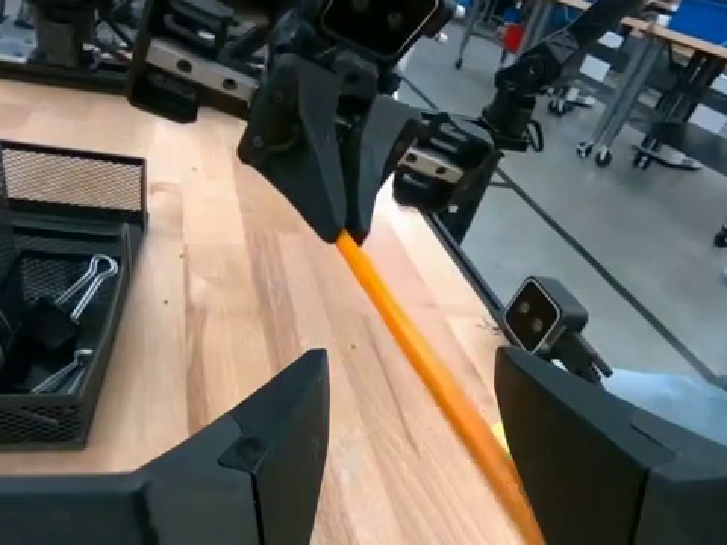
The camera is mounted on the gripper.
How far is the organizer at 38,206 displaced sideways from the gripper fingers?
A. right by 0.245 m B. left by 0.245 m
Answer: B. left by 0.245 m
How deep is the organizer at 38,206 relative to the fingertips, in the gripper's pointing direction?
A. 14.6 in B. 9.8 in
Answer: B. 9.8 in
